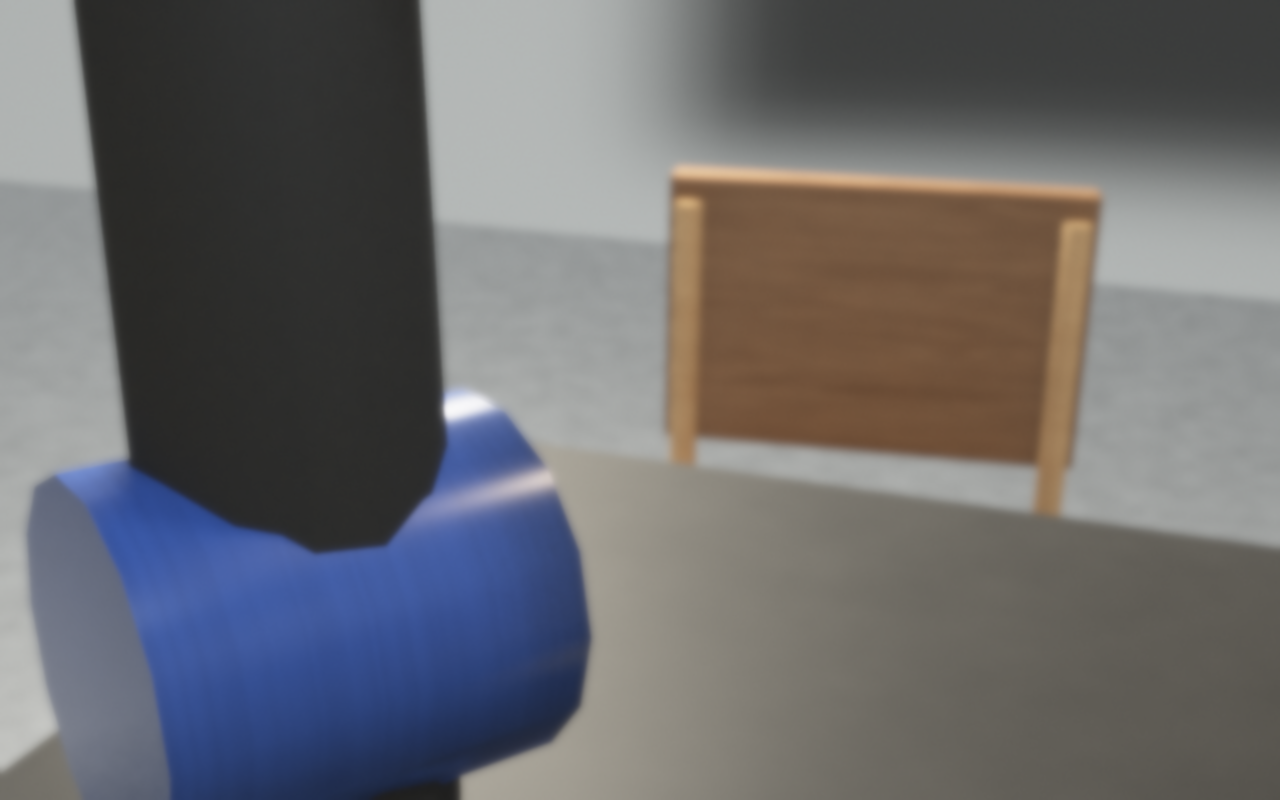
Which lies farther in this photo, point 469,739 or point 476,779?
point 476,779

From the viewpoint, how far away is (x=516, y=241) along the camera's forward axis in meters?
4.933

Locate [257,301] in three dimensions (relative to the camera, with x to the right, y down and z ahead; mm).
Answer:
(-88, -23, 351)

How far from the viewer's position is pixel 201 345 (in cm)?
35.4

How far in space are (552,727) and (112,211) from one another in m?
0.180

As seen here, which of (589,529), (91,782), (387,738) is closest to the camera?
(387,738)

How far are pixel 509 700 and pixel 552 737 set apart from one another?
0.122 ft

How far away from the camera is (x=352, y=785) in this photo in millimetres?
380

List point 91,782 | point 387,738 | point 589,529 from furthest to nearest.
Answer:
1. point 589,529
2. point 91,782
3. point 387,738

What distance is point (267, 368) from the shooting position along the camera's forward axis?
355 millimetres

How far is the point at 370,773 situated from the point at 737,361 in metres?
1.222

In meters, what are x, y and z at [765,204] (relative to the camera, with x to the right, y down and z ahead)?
(0.125, -0.195, 1.527)

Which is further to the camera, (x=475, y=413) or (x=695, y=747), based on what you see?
(x=695, y=747)

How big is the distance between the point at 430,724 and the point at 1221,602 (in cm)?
55.2

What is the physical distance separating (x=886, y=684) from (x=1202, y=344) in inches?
138.11

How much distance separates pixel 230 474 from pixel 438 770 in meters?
0.101

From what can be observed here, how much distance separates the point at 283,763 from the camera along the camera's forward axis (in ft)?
1.187

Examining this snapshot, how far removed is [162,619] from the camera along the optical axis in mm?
345

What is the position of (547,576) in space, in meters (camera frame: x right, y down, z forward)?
(-0.024, 0.046, 0.399)

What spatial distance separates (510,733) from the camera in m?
0.408

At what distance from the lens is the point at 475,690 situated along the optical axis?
390mm

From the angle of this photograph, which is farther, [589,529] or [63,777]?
[589,529]

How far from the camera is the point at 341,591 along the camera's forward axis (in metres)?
0.368
